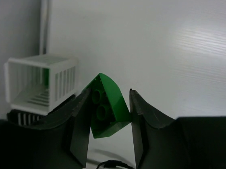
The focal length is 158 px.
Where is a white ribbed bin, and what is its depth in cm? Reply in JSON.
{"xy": [40, 81], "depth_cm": 33.9}
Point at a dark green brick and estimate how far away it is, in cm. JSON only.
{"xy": [108, 104], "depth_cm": 13.5}
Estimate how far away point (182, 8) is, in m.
0.281
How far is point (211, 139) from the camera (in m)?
0.031
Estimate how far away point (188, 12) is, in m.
0.280
